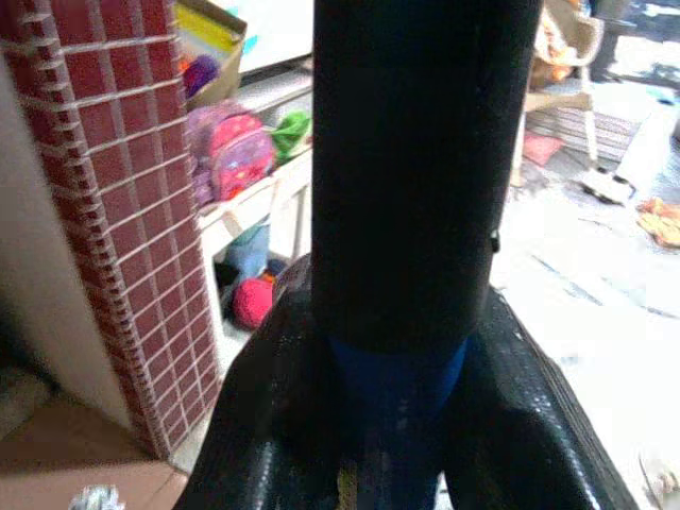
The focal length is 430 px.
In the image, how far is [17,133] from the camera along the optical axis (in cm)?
48.9

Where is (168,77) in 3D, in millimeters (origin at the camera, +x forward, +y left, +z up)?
(531, 209, 214)

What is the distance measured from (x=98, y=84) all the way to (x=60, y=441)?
733 mm

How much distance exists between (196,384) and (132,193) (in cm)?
43.2

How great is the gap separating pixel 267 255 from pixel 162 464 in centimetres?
58.8

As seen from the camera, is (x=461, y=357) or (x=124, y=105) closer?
(x=461, y=357)

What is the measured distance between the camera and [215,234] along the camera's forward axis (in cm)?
80.2

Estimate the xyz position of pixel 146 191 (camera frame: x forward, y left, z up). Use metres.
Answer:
(0.556, 0.247, 0.076)

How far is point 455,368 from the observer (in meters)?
0.062

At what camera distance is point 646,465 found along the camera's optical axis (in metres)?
0.864

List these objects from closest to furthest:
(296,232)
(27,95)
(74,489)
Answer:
(27,95)
(74,489)
(296,232)

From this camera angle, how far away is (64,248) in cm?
57.4

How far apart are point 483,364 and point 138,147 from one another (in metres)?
0.551

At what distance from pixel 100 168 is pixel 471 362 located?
0.522 m

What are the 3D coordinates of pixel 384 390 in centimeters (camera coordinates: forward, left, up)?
(6.1, -0.6, -2.0)

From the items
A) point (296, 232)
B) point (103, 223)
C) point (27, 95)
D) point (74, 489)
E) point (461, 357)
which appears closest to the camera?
point (461, 357)

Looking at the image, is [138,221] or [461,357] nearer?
[461,357]

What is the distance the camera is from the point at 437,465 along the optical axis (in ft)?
0.228

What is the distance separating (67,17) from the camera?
40.6 cm

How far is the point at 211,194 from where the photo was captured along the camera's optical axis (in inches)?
31.63

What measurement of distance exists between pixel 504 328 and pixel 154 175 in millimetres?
572

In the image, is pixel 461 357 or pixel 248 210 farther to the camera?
pixel 248 210

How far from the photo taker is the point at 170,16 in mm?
507
